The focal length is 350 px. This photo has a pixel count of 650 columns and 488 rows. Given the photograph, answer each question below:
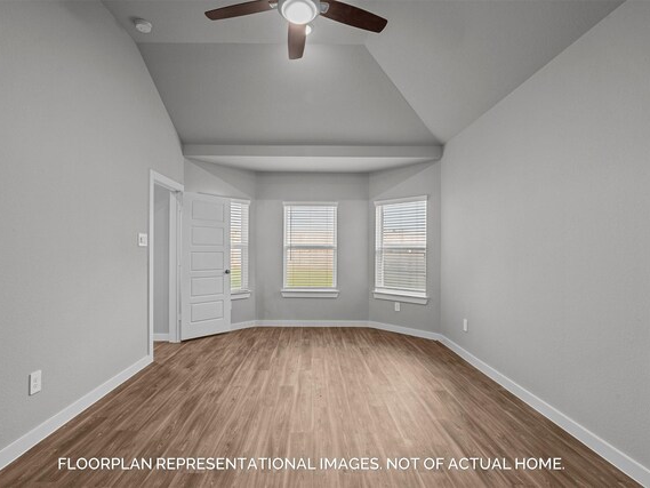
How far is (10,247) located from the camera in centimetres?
202

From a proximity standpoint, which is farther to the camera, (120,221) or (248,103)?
(248,103)

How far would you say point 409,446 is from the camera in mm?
2268

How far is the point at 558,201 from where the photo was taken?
2.65 m

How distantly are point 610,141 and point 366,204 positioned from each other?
11.9 ft

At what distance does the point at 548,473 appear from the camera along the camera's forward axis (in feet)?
6.67

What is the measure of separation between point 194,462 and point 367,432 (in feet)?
3.66

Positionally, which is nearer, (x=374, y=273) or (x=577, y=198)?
(x=577, y=198)

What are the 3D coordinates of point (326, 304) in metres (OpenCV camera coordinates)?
(0.01, 0.97, 5.67)

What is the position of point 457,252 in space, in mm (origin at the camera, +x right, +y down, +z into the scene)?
(1611, 97, 4378)

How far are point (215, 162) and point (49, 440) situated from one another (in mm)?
3682

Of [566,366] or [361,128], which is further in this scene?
[361,128]

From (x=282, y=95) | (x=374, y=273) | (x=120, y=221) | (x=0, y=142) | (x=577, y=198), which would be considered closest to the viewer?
(x=0, y=142)

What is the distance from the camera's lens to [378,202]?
553 cm

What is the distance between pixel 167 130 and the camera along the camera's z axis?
418 cm

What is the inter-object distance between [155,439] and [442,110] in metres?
4.10

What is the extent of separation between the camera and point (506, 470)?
2052mm

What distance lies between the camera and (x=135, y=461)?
2057 mm

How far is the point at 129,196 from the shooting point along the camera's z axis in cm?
333

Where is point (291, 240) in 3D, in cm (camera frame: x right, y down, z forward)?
(-54, -6, 569)

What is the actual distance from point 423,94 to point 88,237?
3.55m

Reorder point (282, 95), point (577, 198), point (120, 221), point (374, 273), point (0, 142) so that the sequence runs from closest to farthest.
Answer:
1. point (0, 142)
2. point (577, 198)
3. point (120, 221)
4. point (282, 95)
5. point (374, 273)

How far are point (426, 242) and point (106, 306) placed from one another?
3924 mm
